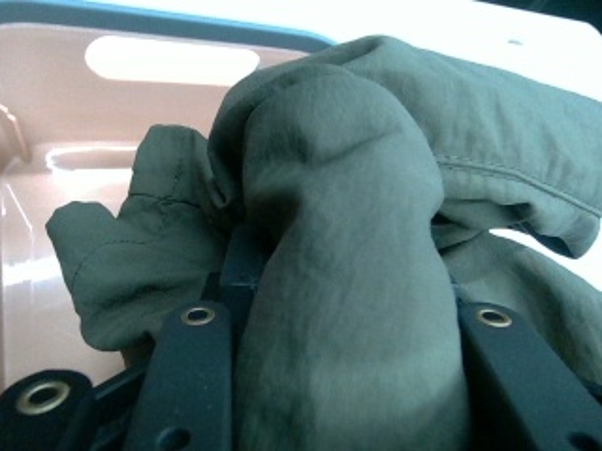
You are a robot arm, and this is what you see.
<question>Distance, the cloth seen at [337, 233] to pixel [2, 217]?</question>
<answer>Roughly 20.0 cm.</answer>
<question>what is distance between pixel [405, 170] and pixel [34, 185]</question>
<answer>Roughly 20.7 cm.</answer>
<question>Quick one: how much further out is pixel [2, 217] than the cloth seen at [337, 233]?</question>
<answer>Roughly 12.5 cm.</answer>
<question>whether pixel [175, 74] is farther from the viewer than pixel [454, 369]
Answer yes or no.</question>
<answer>Yes.</answer>
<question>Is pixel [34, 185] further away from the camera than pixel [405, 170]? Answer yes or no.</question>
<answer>Yes.</answer>
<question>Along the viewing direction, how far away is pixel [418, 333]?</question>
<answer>Roughly 6.4 cm.</answer>
